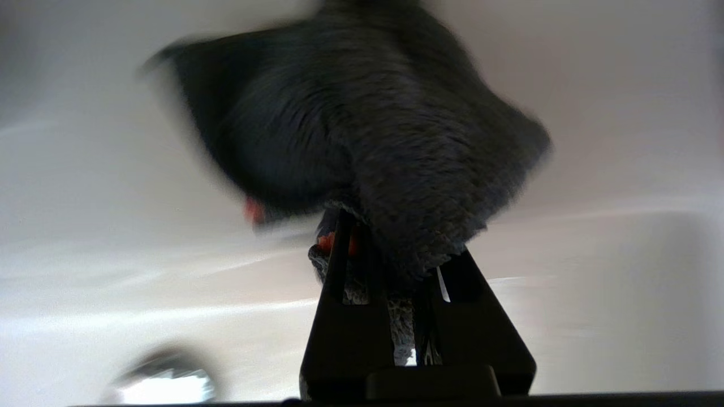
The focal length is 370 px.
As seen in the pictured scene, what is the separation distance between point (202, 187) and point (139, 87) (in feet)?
0.233

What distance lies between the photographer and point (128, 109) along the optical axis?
0.224 m

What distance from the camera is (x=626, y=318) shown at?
0.209 metres

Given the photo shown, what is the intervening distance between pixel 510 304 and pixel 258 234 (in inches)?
6.33

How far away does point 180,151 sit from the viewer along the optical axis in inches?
9.00

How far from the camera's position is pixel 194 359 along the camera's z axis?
23.6 cm

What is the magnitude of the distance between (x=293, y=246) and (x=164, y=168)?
9.7 centimetres

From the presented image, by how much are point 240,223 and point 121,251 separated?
0.269 feet

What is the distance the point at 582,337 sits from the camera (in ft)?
0.696

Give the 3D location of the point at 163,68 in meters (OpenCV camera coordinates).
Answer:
(-0.119, -0.082, 0.215)

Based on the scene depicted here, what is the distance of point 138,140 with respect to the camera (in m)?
0.228

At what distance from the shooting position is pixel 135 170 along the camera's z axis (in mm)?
231

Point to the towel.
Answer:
[362, 141]

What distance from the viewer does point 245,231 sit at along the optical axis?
233mm

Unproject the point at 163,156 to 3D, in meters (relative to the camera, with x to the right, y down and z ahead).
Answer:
(-0.127, -0.031, 0.229)
